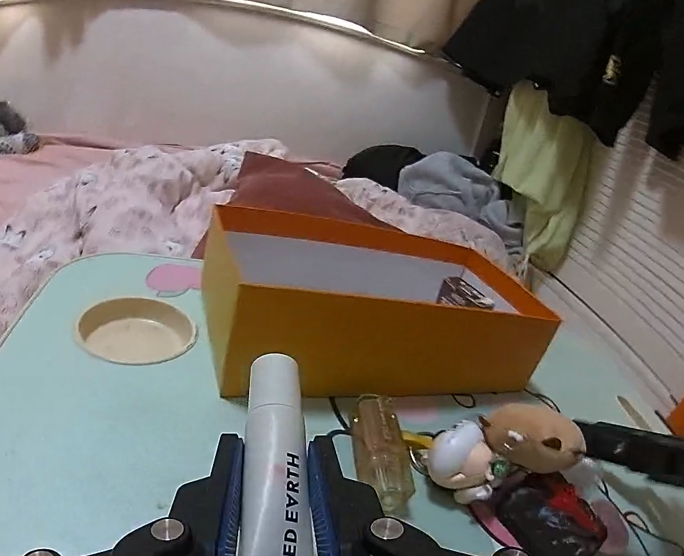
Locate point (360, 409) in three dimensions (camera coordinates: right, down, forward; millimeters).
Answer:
(11, 67, 212)

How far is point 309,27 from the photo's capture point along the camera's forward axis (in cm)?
122.8

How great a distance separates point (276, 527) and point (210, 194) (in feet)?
2.713

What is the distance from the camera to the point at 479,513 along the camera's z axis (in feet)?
0.591

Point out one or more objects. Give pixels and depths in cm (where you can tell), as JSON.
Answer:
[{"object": "brown plush toy", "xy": [535, 435], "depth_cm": 16.9}, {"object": "small dark packet", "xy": [470, 292], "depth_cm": 30.0}, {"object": "orange box", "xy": [384, 342], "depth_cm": 22.6}, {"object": "pale green desk", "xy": [55, 431], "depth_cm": 14.7}, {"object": "white tube", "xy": [274, 486], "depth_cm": 9.5}, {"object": "clear yellowish bottle", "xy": [384, 452]}]

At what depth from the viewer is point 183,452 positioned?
16.6 cm

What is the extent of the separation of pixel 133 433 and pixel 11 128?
1.440 metres

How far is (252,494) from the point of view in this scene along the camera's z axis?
0.093 m

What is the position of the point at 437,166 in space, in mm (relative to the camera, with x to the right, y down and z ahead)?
(303, -351, 1271)

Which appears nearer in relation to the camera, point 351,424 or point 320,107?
point 351,424

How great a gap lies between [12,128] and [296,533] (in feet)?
5.049

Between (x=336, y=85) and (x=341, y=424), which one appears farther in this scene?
(x=336, y=85)

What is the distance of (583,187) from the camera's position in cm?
99.7

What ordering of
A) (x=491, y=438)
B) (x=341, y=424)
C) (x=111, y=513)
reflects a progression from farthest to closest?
(x=341, y=424) > (x=491, y=438) > (x=111, y=513)

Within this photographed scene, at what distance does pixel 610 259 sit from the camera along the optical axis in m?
0.898

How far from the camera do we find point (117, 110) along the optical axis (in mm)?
1199

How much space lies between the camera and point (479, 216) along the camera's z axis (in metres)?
1.236

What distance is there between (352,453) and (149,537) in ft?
0.482
